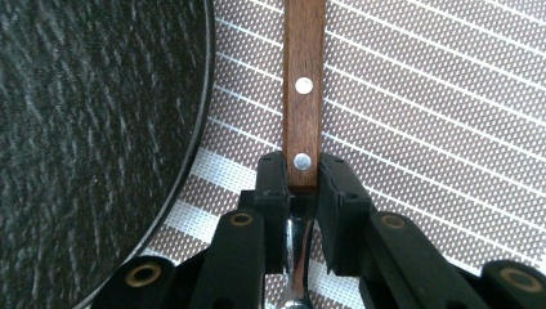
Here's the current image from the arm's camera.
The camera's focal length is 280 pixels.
What distance is the mat @ (437, 116) from the camera at? A rough figure will do. -> 5 in
What's the depth of the surface at (545, 196) in this frame? A rough figure will do. -> 4 in
How far into the scene is the surface at (401, 43), counting from the camera? A rough figure will do. -> 5 in
If I'm looking through this camera, how far away is the surface at (489, 151)? A rough figure will do. -> 5 in
Can you measure the surface at (62, 63) to the mat @ (437, 116)? A rough figure will do. -> 6 in
Less than 9 in from the camera: is that where the surface at (76, 149) is? -> yes
camera to the surface at (62, 63) distance pls
A rough figure will do. -> 4 in
How far off is the surface at (31, 198) from whoever took this picture? A rough figure will do. -> 4 in
